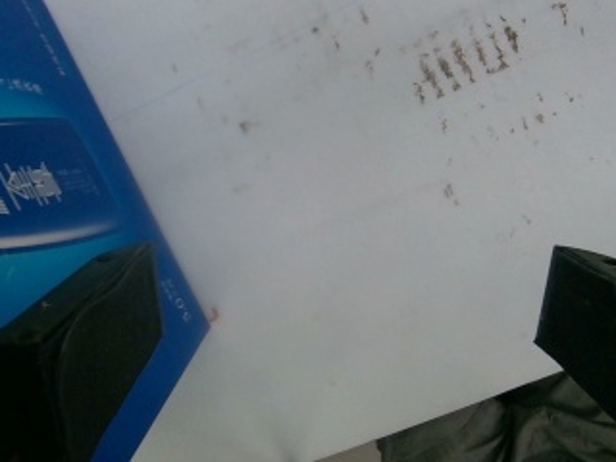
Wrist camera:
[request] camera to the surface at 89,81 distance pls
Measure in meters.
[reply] approximately 0.272 m
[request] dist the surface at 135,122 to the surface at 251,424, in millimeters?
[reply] approximately 239 mm
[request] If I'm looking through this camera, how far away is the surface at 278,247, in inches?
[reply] approximately 11.6 in
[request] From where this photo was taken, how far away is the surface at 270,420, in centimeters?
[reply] approximately 32.4 cm
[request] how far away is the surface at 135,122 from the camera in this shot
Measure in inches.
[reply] approximately 10.9 in
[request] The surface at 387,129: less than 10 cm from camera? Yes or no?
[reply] no
